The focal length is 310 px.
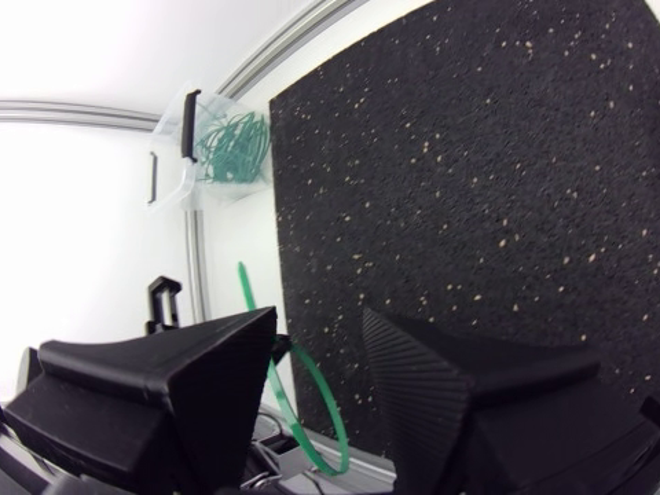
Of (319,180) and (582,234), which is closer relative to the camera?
(582,234)

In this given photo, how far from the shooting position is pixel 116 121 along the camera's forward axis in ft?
1.987

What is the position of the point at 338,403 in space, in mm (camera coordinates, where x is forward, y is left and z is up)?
(423, -14, -231)

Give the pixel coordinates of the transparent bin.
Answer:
[220,145]

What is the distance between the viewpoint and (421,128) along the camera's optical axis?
1.041 ft

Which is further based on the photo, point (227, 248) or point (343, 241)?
point (227, 248)

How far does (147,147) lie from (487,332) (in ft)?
2.777

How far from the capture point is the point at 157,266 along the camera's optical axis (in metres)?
0.708

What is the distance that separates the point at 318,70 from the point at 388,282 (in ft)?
1.087

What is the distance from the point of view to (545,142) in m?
0.224

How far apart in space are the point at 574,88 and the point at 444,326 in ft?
0.899

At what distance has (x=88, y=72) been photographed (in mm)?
431

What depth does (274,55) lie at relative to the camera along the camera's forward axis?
49.7 cm

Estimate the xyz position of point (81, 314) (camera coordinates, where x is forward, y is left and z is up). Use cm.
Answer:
(55.2, 57.9, -16.6)

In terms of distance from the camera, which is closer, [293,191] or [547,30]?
[547,30]

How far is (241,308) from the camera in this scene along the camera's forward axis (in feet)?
2.070

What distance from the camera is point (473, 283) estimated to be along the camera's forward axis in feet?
0.935

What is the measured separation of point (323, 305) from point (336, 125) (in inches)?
9.92
